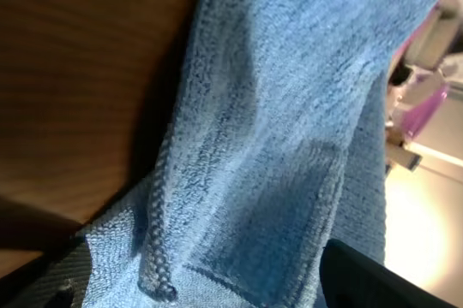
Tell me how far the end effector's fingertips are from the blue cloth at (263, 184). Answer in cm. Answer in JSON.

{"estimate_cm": 6}

